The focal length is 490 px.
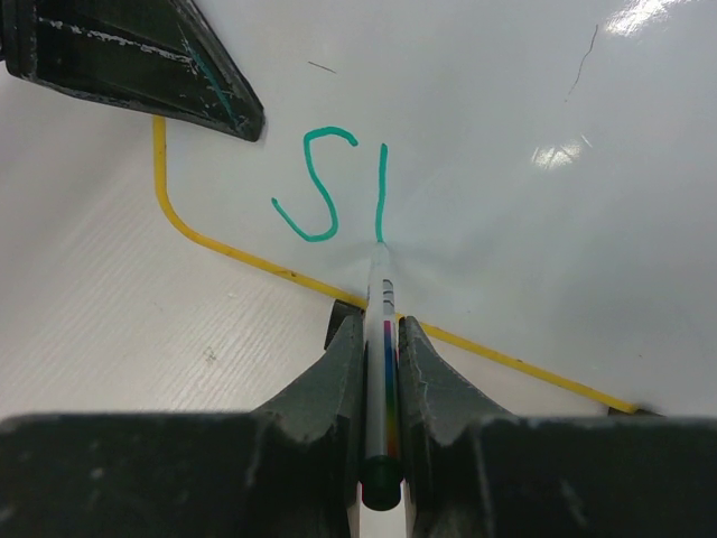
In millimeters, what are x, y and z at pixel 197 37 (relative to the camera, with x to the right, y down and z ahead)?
(-58, -84, 179)

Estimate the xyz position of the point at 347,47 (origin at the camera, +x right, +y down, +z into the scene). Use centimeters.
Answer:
(-0.3, -8.1, 17.7)

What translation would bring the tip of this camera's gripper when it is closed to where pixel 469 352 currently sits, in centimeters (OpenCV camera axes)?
(5.4, 2.9, 11.5)

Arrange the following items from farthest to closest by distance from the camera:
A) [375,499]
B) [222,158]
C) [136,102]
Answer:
1. [222,158]
2. [136,102]
3. [375,499]

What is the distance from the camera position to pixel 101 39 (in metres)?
0.178

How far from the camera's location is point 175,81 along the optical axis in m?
0.188

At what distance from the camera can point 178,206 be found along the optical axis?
0.244 meters

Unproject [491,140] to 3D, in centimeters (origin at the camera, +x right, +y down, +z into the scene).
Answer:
(5.1, -4.9, 18.0)

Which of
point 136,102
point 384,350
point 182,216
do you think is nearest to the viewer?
point 384,350

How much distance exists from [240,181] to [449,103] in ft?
0.334

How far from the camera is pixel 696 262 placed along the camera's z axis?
0.182 meters

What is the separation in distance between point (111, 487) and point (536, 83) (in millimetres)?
173

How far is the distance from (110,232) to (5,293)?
0.064m

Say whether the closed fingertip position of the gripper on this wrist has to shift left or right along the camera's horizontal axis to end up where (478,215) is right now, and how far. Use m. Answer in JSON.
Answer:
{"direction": "right", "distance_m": 0.043}

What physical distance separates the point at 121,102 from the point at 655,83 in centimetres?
19.4

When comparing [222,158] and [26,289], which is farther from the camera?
[26,289]

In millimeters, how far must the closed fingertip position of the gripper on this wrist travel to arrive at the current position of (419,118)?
84

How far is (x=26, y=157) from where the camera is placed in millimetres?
302

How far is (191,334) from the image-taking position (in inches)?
10.69

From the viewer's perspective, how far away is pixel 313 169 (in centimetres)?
21.1

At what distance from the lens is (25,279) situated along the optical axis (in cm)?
28.2

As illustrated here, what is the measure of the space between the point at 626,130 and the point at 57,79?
207 mm

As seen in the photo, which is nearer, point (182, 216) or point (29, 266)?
point (182, 216)

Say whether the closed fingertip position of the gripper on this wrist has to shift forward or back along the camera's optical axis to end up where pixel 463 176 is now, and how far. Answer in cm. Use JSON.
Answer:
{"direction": "forward", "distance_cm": 4.3}

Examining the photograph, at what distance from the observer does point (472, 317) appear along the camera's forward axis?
9.04 inches

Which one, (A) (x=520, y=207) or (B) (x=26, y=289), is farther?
(B) (x=26, y=289)
